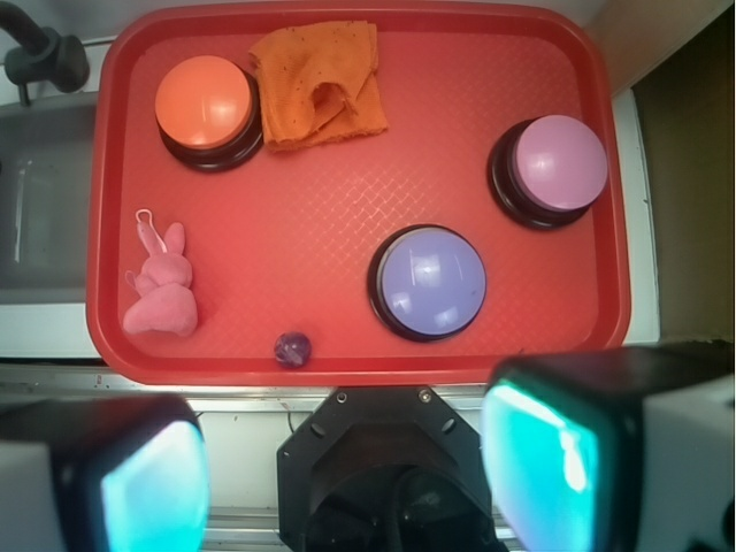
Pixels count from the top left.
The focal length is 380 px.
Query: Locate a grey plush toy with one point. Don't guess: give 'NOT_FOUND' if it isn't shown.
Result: NOT_FOUND
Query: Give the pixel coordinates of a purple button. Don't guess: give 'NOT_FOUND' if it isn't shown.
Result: column 560, row 162
